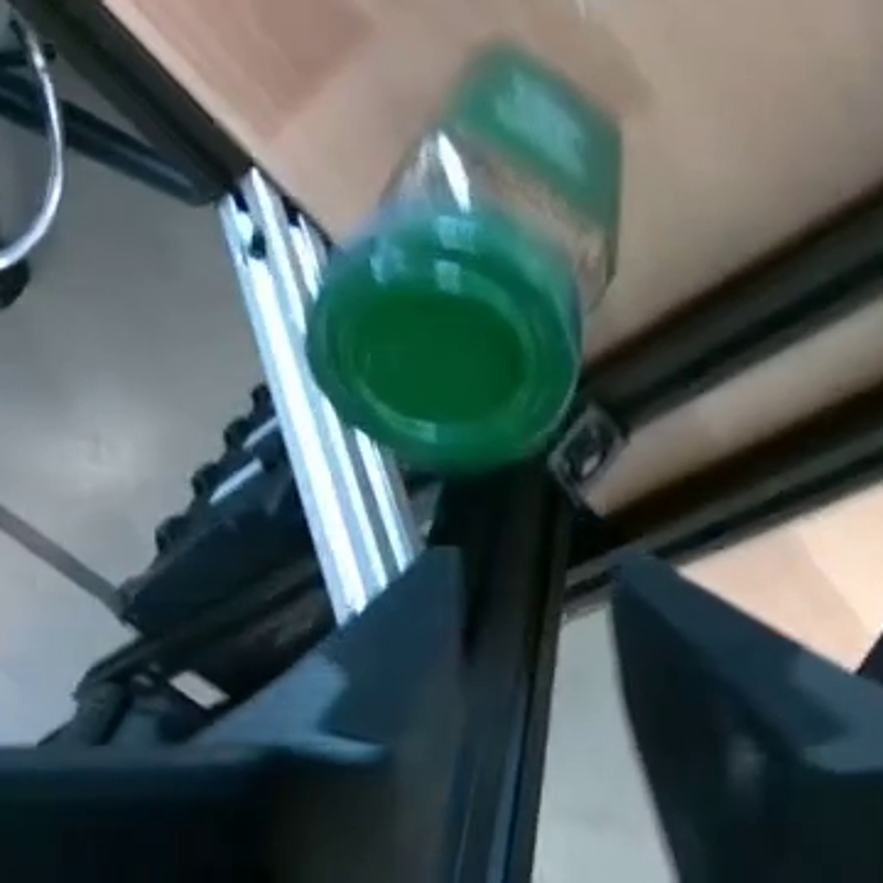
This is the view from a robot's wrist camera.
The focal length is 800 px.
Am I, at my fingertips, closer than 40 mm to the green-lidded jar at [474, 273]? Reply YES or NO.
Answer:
NO
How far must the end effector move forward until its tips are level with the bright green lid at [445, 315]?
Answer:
0.043 m from the fingertips.
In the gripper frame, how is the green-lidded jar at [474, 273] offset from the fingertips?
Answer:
The gripper should go 0.009 m left, 0.035 m up and 0.041 m forward.
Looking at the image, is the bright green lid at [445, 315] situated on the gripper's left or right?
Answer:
The answer is left.
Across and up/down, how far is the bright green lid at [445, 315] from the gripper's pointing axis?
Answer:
The in-plane displacement from the gripper axis to the bright green lid at [445, 315] amounts to 0.014 m left and 0.028 m up.
